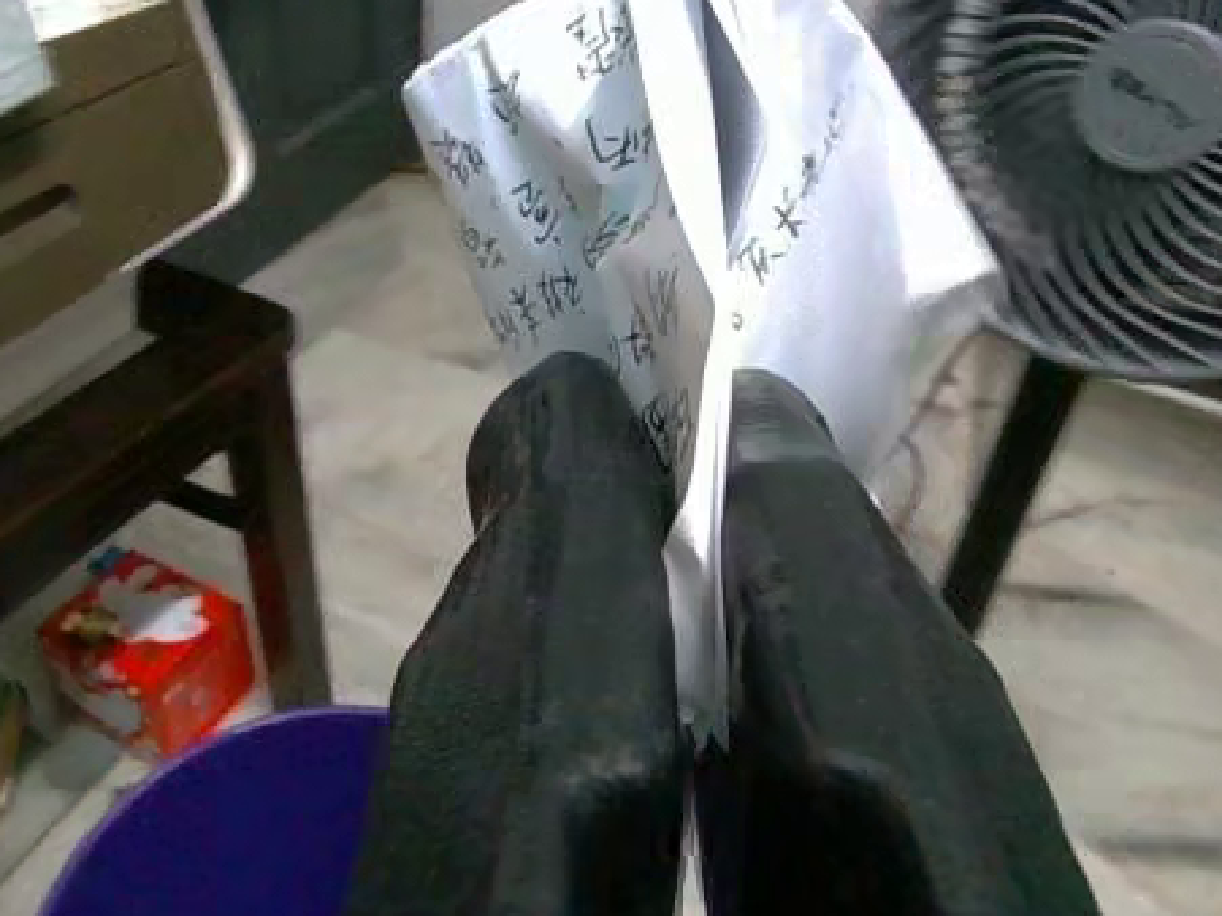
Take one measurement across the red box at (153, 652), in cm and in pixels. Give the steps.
True span ≈ 14.1 cm
Edge pixels: (94, 718), (215, 586)
Apparent span = √((215 - 94)² + (718 - 586)²) = 179 px
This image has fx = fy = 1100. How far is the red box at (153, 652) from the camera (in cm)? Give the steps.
Distance = focal length · true span / apparent span = 1100 · 14.1 / 179 = 86.6 cm
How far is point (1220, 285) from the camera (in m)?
0.458
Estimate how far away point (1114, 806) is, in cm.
92.9
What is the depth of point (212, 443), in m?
0.687
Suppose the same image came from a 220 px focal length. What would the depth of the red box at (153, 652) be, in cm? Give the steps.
Distance = focal length · true span / apparent span = 220 · 14.1 / 179 = 17.3 cm
